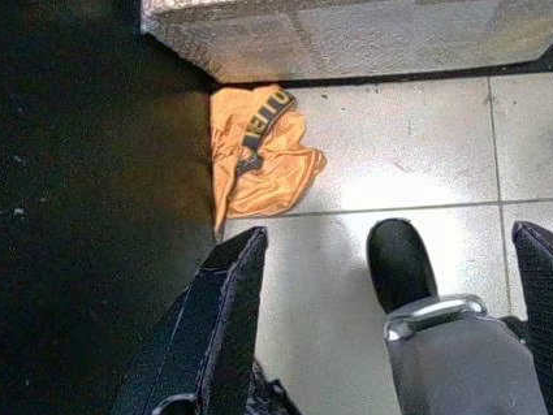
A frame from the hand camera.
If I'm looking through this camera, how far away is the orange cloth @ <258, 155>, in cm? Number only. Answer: 64.2
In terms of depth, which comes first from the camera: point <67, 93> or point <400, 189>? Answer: point <67, 93>
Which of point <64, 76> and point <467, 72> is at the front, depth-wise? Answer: point <64, 76>
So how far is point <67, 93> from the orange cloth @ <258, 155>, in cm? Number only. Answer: 32.9
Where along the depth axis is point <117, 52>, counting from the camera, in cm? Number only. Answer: 40.1
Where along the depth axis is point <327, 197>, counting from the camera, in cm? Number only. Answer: 64.7
